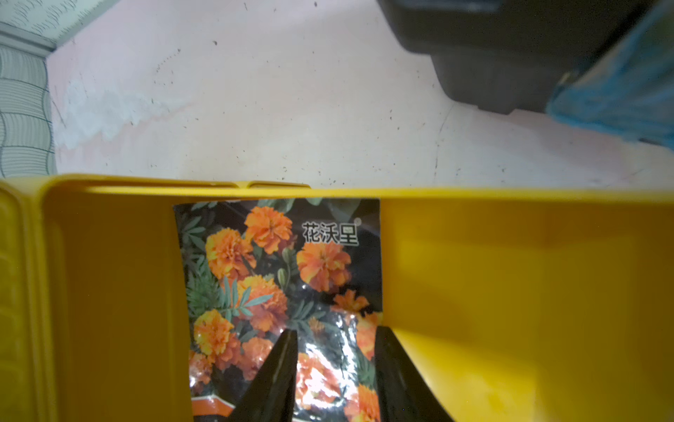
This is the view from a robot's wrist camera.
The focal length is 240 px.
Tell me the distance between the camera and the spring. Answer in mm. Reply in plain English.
The camera can't see the spring from here.
I want to know how far pixel (580, 166) is from the camera. Answer in mm. Reply in plain English.
The depth at pixel (580, 166) is 125 millimeters.
How far is pixel (325, 385) from where the picture was taken? Answer in mm. Reply in plain English.
The z-distance from the camera to pixel (325, 385) is 110 millimeters.
Need depth of the marigold packet from the camera. Answer in mm. Reply in plain English.
The camera is separated from the marigold packet by 112 millimeters.
